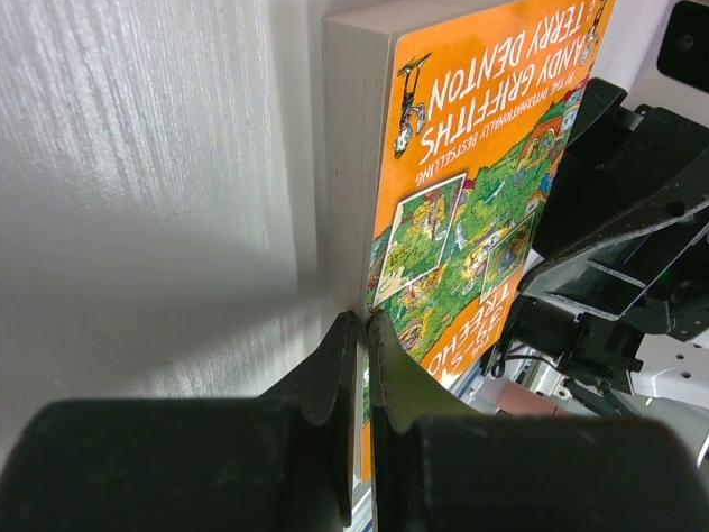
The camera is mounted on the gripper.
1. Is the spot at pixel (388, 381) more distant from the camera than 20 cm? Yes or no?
no
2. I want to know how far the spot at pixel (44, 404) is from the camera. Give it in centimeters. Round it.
8 cm
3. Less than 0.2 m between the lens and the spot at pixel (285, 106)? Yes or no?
yes
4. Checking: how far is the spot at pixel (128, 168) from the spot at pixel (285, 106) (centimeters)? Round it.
4 cm
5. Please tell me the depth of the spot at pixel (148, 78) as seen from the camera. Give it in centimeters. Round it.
7 cm
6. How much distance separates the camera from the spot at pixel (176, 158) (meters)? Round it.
0.08 m
